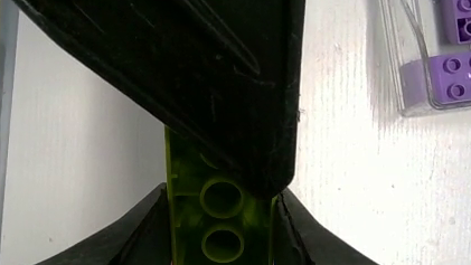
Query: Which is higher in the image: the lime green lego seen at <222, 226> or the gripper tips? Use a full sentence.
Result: The gripper tips are higher in the image.
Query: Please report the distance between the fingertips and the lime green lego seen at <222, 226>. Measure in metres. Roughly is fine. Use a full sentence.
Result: The separation between the fingertips and the lime green lego seen at <222, 226> measures 0.02 m.
